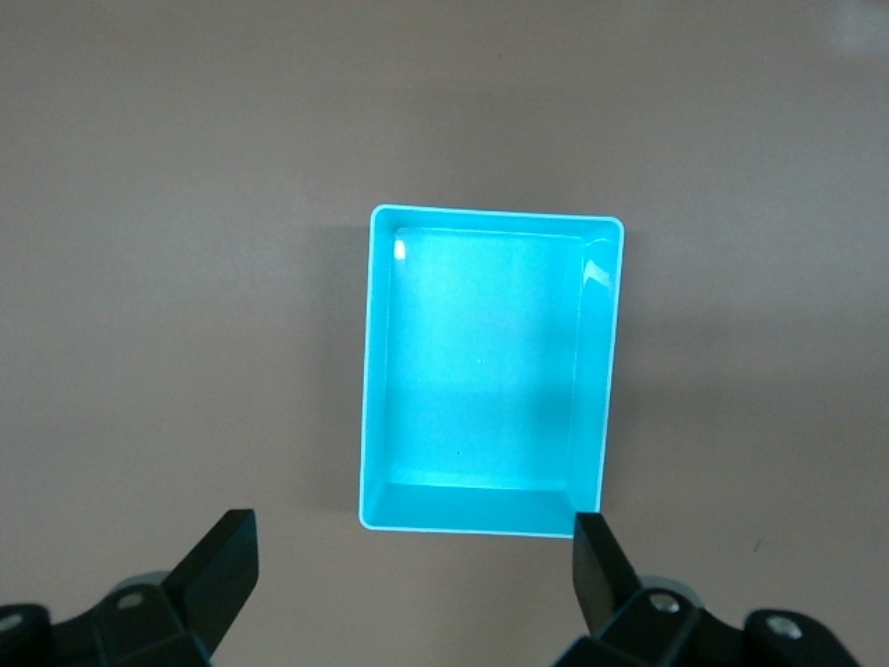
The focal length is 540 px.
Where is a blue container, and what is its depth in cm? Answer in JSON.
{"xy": [492, 306], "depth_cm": 62.2}
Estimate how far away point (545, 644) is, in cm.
66.4
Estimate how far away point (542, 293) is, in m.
0.622
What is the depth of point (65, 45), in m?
0.583
